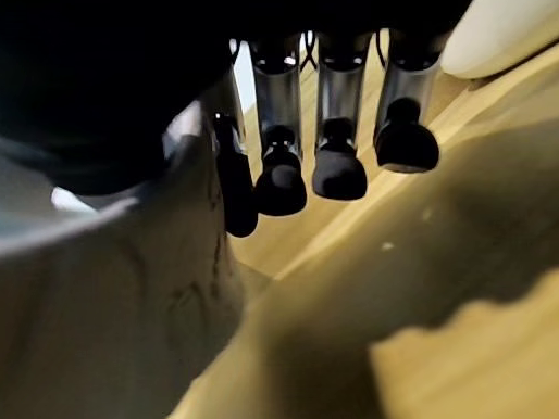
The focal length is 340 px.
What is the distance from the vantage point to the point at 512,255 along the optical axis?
0.10 m

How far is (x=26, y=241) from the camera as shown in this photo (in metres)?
0.05

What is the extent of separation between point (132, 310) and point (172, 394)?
24mm

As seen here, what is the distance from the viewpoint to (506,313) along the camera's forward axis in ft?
0.29

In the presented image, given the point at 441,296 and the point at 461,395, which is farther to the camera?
the point at 441,296

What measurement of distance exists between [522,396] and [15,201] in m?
0.12

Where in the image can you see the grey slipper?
(100, 292)

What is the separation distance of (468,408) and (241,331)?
0.556 feet

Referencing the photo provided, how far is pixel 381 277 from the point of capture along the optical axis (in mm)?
150

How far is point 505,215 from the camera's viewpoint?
117 mm

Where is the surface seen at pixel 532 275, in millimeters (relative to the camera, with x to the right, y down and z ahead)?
(66, 17, 92)

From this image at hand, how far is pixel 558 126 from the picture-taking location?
13.0 cm

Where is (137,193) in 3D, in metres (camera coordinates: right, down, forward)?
(-0.030, -0.003, 0.070)

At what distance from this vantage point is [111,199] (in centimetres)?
7.5

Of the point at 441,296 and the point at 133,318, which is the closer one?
the point at 133,318

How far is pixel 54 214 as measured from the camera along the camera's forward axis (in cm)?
7.6

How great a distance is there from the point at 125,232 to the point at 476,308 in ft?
0.31

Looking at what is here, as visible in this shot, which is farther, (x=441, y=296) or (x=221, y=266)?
(x=441, y=296)
